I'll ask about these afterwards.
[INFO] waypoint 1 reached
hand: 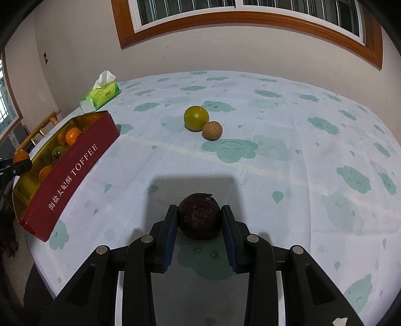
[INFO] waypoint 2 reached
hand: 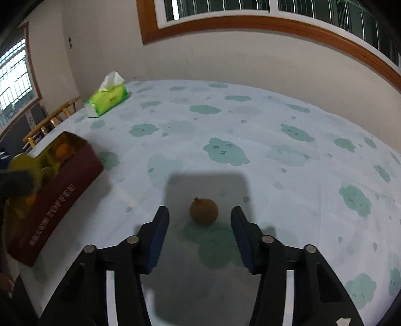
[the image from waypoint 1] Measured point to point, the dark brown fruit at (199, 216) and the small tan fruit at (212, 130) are 11.7 cm apart.
